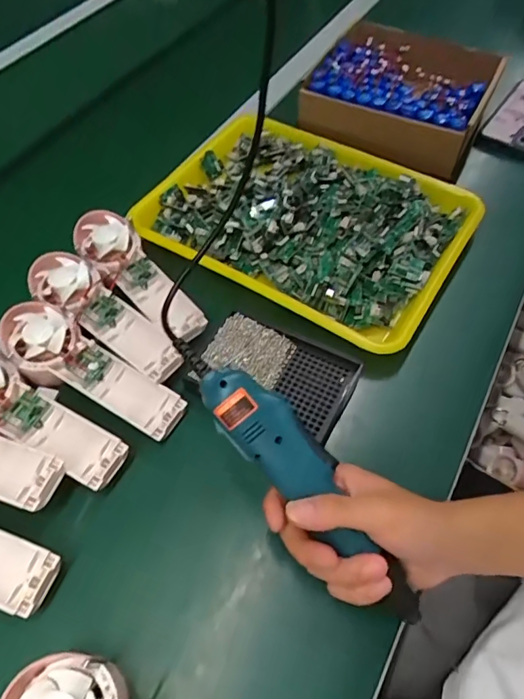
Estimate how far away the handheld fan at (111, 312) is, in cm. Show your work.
Opposite edges: (34, 262), (181, 365)
Physical size: about 16.8 cm
Size in pixels = sqrt((181 - 34)^2 + (365 - 262)^2) = 179 px
Focal length: about 480 px
Distance = focal length * physical size / size in pixels = 480 * 16.8 / 179 = 45.1 cm
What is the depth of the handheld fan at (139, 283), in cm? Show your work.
Opposite edges: (83, 214), (196, 337)
Physical size: about 16.6 cm
Size in pixels = sqrt((196 - 83)^2 + (337 - 214)^2) = 167 px
Distance = focal length * physical size / size in pixels = 480 * 16.6 / 167 = 47.7 cm
